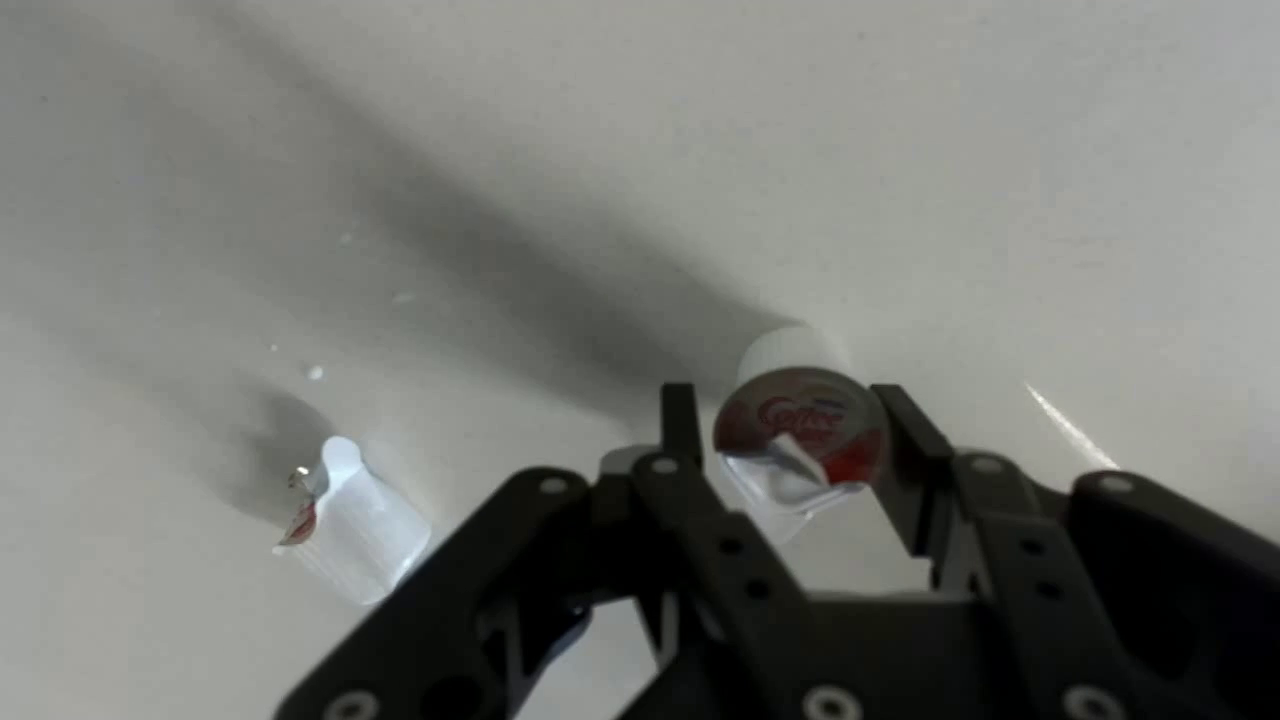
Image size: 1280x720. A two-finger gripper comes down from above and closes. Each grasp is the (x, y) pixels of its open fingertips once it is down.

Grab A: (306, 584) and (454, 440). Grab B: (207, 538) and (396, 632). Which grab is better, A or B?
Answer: A

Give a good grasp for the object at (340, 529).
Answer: [[259, 445], [456, 559]]

